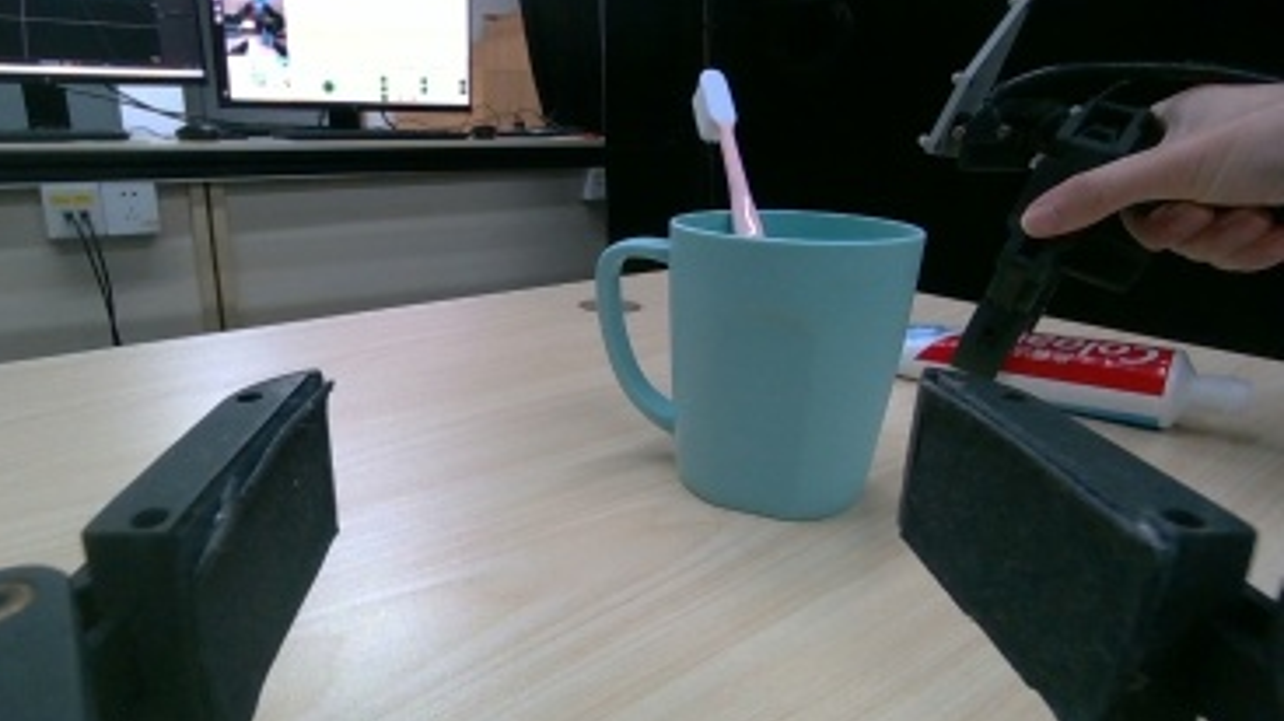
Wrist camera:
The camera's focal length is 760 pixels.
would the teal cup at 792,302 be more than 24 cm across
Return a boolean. False
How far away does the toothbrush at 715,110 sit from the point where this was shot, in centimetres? 32.1 cm.
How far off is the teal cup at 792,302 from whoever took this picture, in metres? 0.239 m.
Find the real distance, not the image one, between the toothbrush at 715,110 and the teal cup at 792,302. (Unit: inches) 4.7 in.
